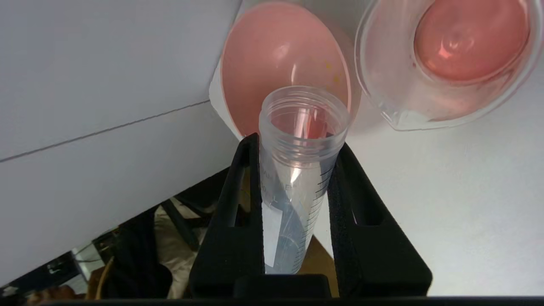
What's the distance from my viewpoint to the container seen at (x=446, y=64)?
~21.7 cm

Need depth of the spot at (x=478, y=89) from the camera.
~21.1 cm

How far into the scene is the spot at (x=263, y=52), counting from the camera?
~28.9 cm

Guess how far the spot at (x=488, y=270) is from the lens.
~25.6 cm

